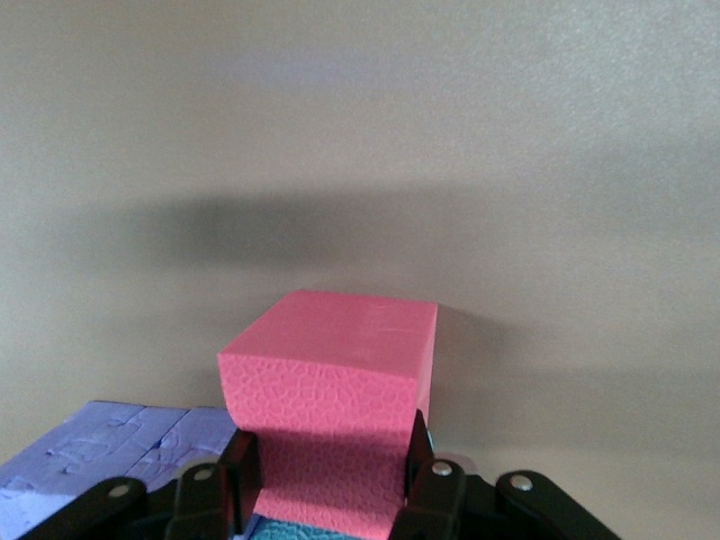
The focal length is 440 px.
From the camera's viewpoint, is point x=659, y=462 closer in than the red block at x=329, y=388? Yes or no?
no
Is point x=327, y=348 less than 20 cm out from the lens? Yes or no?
yes
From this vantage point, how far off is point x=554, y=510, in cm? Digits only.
9.6
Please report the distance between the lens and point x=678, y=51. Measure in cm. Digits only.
12.8
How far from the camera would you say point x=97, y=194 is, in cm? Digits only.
19.2
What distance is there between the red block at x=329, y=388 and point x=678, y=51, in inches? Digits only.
5.6
